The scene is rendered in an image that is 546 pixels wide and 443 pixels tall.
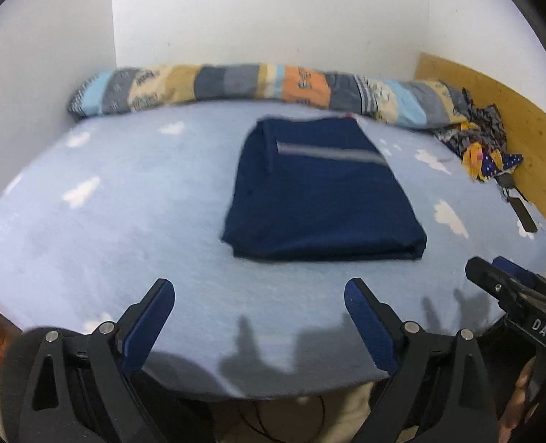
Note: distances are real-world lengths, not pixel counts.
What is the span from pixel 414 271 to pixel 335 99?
74.1cm

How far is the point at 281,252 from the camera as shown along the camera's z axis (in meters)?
0.229

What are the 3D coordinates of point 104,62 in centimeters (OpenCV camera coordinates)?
(-84.3, -81.9, 65.3)

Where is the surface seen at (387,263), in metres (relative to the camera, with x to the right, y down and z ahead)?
(0.142, 0.052, 0.245)

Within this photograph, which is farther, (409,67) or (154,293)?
(409,67)

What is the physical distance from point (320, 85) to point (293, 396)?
90.2 cm

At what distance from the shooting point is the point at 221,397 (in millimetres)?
136

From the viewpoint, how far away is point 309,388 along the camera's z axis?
14.3 centimetres

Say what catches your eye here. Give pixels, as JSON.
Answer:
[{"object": "light blue bed sheet", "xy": [117, 213]}, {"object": "long patchwork bolster", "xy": [255, 87]}, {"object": "wooden headboard", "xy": [487, 90]}]

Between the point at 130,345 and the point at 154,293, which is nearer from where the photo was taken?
the point at 130,345

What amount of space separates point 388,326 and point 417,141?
0.787m

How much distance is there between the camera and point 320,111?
2.460ft

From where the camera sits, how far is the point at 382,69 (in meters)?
1.059

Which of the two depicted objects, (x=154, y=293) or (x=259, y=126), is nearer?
(x=154, y=293)

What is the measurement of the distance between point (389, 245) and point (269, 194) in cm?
15.6

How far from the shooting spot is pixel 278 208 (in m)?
0.254

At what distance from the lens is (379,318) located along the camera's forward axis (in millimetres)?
76

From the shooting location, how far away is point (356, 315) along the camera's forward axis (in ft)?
0.311
